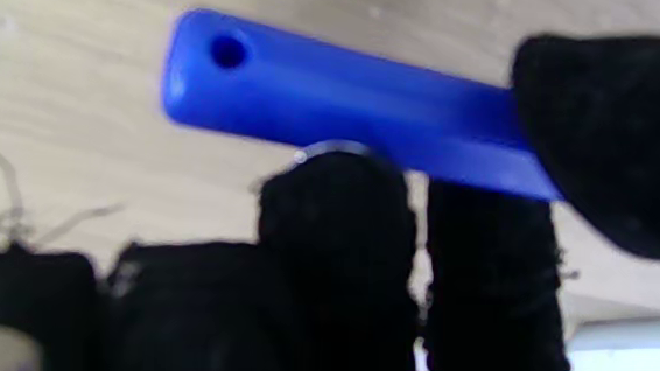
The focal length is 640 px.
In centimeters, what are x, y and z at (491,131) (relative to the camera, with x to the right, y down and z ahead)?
(2.5, -0.8, 9.7)

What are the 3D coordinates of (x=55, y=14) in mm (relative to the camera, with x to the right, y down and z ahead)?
(-55, -35, 128)

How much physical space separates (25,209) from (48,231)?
3.3 cm

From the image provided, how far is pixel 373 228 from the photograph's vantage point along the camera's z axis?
83 mm

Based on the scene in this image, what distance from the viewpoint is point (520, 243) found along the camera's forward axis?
12.0 centimetres

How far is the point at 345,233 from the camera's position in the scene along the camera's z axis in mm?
83

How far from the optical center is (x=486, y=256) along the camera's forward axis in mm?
121

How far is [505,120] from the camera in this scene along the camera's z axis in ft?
0.320

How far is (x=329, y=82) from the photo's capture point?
8.5 cm

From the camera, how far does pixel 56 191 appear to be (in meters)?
0.237

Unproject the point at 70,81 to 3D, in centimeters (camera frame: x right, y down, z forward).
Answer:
(-6.3, -2.6, 15.5)

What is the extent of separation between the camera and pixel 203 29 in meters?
0.080

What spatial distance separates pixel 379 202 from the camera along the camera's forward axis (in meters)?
0.084
